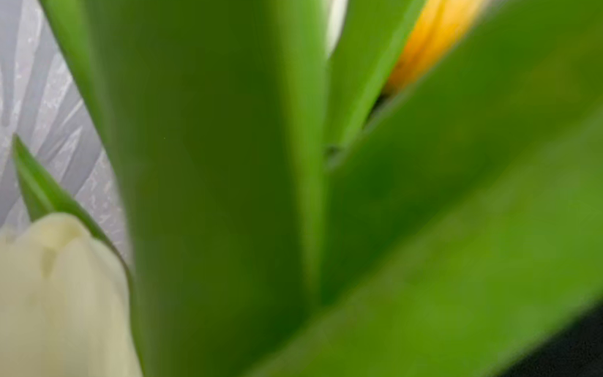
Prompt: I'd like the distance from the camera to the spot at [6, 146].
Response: 38.3cm.

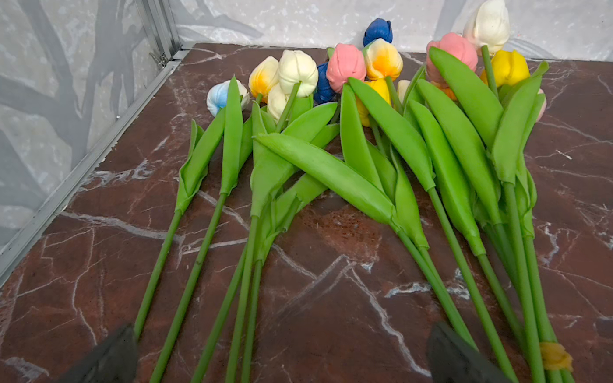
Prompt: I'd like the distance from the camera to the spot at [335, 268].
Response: 19.7cm.

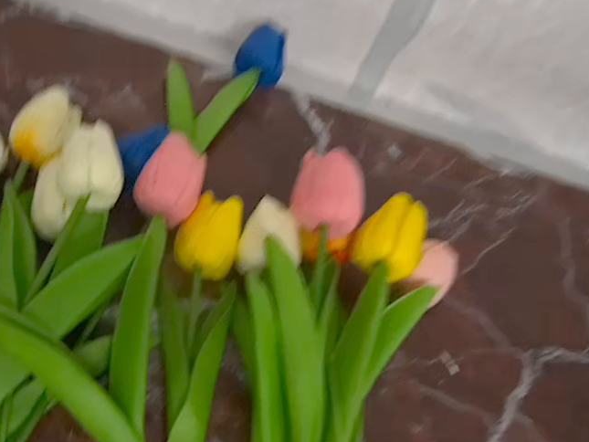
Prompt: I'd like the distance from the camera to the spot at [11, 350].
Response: 25.0cm.

